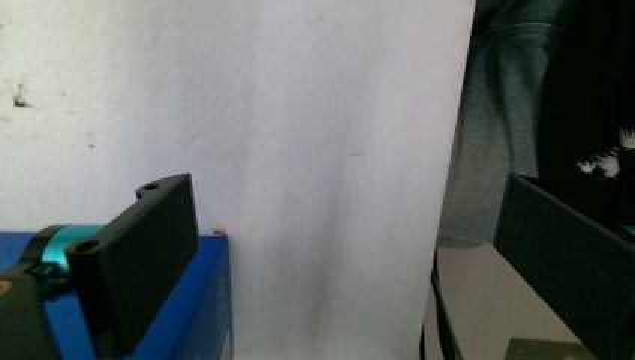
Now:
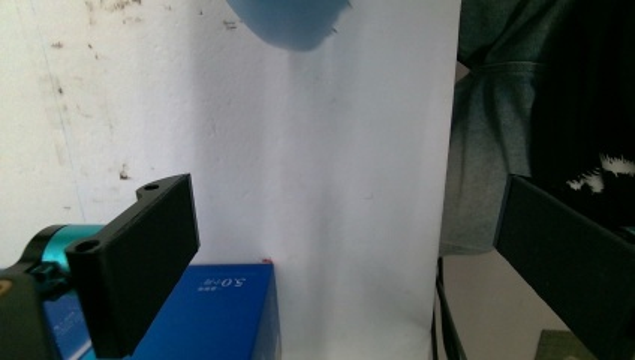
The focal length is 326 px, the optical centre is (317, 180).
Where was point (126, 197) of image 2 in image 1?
[24, 133]
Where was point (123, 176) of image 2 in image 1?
[19, 102]
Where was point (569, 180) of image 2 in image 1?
[580, 162]
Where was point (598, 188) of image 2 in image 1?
[612, 172]
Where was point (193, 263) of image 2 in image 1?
hidden
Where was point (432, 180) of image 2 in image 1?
[437, 136]
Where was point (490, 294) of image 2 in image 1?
[463, 300]
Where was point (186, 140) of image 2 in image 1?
[114, 56]
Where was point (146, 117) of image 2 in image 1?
[55, 17]
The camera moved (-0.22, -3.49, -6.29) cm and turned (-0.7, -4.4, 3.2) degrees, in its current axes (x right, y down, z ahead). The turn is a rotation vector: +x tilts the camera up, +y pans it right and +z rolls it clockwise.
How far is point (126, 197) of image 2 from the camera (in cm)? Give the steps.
Same point in image 1: (24, 133)
Lens distortion: small
With the camera's turn undone = (24, 133) rotated by (0.7, 4.4, -3.2) degrees = (64, 147)
Parallax in x = 64 - 126 = -62 px
Pixels from centre = 64 - 317 = -253 px
Depth = (focal length * move right - pixels from centre * move ahead) / parallax = (326 * (-0.22) - (-253) * (-6.29)) / (-62) = (-71.72 - 1591.37) / (-62) = -1663.09 / (-62) = 26.8 cm
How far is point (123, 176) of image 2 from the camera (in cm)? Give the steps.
Same point in image 1: (19, 102)
Lens distortion: small
With the camera's turn undone = (19, 102) rotated by (0.7, 4.4, -3.2) degrees = (58, 118)
Parallax in x = 58 - 123 = -65 px
Pixels from centre = 58 - 317 = -259 px
Depth = (focal length * move right - pixels from centre * move ahead) / parallax = (326 * (-0.22) - (-259) * (-6.29)) / (-65) = (-71.72 - 1629.11) / (-65) = -1700.83 / (-65) = 26.2 cm
